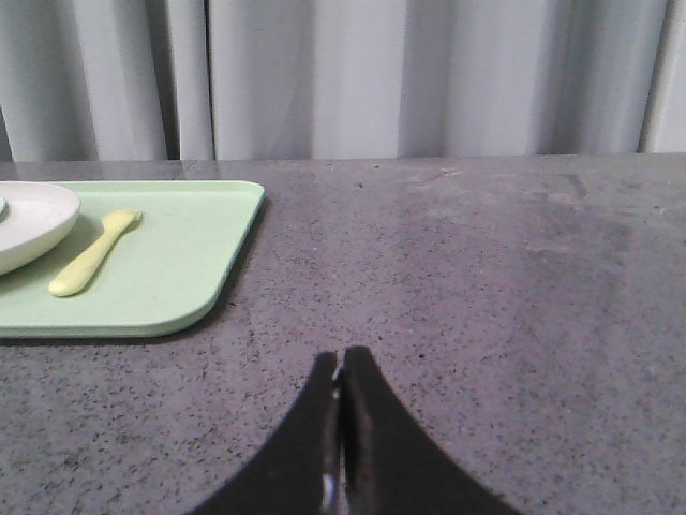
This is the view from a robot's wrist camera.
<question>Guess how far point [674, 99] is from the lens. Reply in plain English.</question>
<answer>Close to 0.621 metres.</answer>
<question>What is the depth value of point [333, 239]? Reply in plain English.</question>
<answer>Close to 0.426 metres.</answer>
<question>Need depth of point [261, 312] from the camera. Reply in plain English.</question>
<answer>Estimated at 0.323 metres.</answer>
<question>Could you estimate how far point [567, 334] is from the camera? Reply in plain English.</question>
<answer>Depth: 0.297 metres.</answer>
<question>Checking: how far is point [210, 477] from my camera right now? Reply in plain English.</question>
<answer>Roughly 0.210 metres from the viewpoint.</answer>
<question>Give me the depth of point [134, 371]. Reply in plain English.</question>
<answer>Estimated at 0.273 metres.</answer>
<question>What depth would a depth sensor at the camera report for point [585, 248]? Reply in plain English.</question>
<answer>It's 0.402 metres away.</answer>
